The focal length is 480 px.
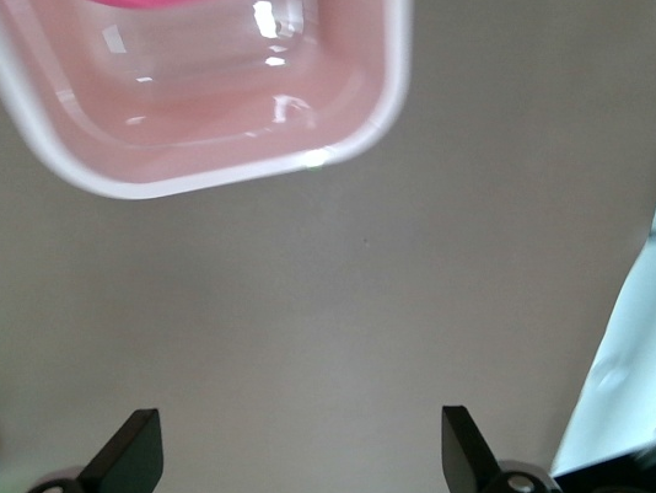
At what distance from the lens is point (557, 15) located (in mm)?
470

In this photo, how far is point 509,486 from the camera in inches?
4.06

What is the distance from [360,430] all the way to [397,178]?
1.570 feet

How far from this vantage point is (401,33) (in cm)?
31.1

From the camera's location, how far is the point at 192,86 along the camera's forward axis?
0.416 metres

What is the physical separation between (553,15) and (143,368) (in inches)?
24.26

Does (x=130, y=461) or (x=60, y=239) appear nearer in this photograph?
(x=130, y=461)

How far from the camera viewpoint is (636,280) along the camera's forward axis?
0.757m

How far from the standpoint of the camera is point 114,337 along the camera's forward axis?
0.564m

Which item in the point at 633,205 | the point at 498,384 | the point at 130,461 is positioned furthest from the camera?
the point at 498,384

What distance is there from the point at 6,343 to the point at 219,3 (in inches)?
17.13

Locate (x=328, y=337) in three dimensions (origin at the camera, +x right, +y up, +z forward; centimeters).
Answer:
(0.1, -12.5, 65.7)

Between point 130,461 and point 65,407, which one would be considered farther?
point 65,407

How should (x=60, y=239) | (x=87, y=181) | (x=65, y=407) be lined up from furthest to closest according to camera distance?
(x=65, y=407) → (x=60, y=239) → (x=87, y=181)

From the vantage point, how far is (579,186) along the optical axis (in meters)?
0.612

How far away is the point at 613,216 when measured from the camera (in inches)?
26.00

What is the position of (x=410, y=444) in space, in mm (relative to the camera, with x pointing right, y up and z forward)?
(154, -366, 878)

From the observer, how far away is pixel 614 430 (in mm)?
1057

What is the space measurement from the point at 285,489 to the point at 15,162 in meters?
0.705

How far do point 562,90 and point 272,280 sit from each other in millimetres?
396

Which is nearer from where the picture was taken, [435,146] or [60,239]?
[60,239]

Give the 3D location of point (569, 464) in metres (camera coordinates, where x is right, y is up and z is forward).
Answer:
(0.562, -0.507, 1.095)

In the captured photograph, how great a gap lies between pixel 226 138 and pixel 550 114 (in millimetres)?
385
